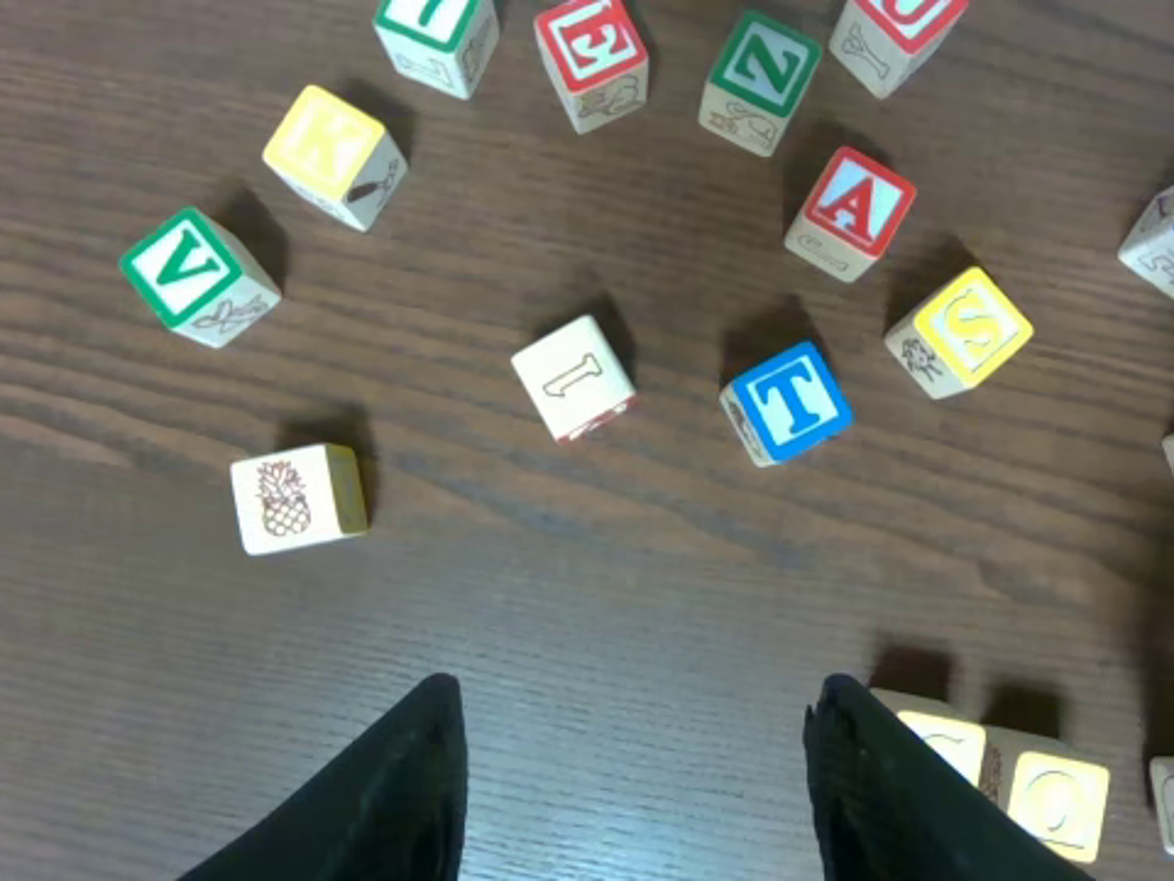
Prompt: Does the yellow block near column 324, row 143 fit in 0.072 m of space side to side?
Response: yes

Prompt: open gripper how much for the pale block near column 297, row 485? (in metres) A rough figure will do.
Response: 0.04 m

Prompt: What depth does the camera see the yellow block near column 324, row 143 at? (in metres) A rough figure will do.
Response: 0.26 m

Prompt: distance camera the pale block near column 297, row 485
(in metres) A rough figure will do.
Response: 0.25 m

